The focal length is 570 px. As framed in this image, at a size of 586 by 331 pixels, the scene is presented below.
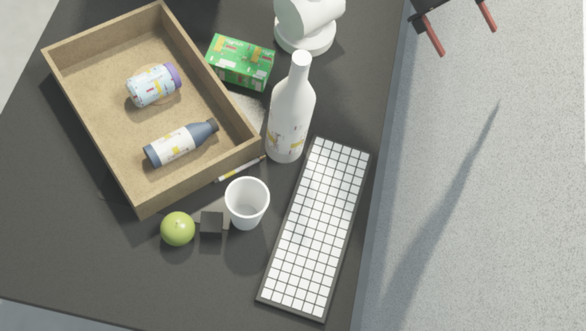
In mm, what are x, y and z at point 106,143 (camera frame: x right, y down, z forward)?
(-361, -44, 1114)

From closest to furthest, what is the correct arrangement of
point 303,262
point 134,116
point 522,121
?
point 522,121 < point 303,262 < point 134,116

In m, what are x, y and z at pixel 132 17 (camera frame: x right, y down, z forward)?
(-0.326, -0.301, 1.168)

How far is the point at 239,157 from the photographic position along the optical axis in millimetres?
1087

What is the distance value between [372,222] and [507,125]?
938 mm

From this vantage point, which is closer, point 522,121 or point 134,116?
point 522,121

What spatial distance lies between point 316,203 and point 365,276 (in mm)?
667

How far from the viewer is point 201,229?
3.348ft

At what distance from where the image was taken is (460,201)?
99.2cm

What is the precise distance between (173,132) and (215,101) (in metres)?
0.129

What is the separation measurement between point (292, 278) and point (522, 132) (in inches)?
18.29

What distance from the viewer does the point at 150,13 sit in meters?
1.189

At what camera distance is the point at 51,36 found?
120.7 cm

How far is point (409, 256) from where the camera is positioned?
1258mm

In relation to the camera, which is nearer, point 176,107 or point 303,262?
point 303,262

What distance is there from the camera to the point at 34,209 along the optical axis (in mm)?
1045

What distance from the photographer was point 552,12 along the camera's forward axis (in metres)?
0.790

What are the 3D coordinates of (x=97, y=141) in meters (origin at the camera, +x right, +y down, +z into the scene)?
(-0.351, -0.043, 1.035)

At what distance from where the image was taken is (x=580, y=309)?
54.7 cm

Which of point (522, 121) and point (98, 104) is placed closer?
point (522, 121)

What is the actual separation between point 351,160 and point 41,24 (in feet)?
4.379

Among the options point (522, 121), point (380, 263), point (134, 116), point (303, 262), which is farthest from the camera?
point (380, 263)

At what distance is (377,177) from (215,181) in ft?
2.763
